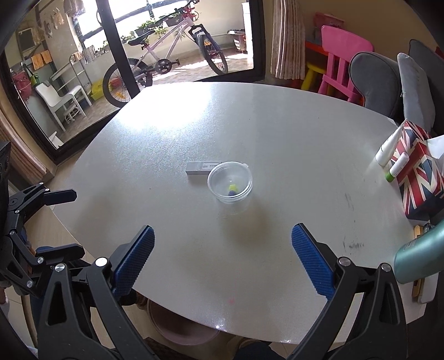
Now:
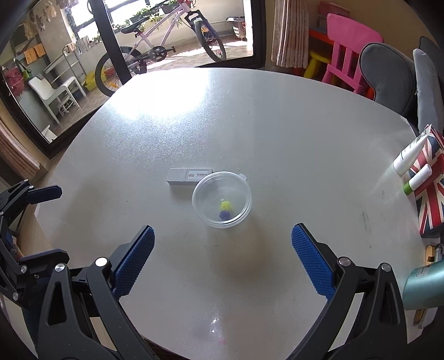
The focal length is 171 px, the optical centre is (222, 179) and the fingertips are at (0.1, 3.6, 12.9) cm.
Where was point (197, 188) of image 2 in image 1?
[211, 173]
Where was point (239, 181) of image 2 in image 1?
[243, 168]
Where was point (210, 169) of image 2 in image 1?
[220, 161]
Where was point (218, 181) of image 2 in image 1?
[227, 169]
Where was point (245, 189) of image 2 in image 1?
[247, 173]
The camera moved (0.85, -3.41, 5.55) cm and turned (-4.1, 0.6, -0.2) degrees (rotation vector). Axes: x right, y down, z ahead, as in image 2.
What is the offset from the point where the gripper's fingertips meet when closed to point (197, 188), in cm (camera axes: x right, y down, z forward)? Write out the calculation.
Same point in image 1: (211, 173)
Lens distortion: small
With the camera's turn undone = (211, 173) rotated by (4.1, -0.6, 0.2) degrees = (209, 161)
Shift in y = 161 - 188 = -27 px
Pixels from centre = 161 - 179 = -18 px
Depth = (focal length * move down - pixels from centre * move ahead) / shift = (171 * (-3.41) - (-18) * 5.55) / (-27) = (-583.11 - (-99.9)) / (-27) = -483.21 / (-27) = 17.9 cm
Right of the camera = (x - centre x) * depth / focal length = (197 - 222) * 17.9 / 171 = -2.6 cm
Down from the camera = (y - centre y) * depth / focal length = (188 - 179) * 17.9 / 171 = 0.9 cm
Offset = (right, down, depth) - fingertips = (-2.6, 0.9, 17.9) - (0.1, 3.6, 12.9) = (-2.7, -2.7, 5.0) cm
Between the fingers? no
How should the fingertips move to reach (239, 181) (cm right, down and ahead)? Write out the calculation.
Same point in image 1: (243, 168)
Lens distortion: small
With the camera's turn undone = (243, 168) rotated by (4.1, -0.6, 0.2) degrees = (241, 156)
Shift in y = 156 - 181 = -25 px
Pixels from centre = 156 - 179 = -23 px
Depth = (focal length * move down - pixels from centre * move ahead) / shift = (171 * (-3.41) - (-23) * 5.55) / (-25) = (-583.11 - (-127.65)) / (-25) = -455.46 / (-25) = 18.2 cm
Right of the camera = (x - centre x) * depth / focal length = (239 - 222) * 18.2 / 171 = 1.8 cm
Down from the camera = (y - centre y) * depth / focal length = (181 - 179) * 18.2 / 171 = 0.2 cm
Offset = (right, down, depth) - fingertips = (1.8, 0.2, 18.2) - (0.1, 3.6, 12.9) = (1.7, -3.4, 5.3) cm
Between the fingers? no
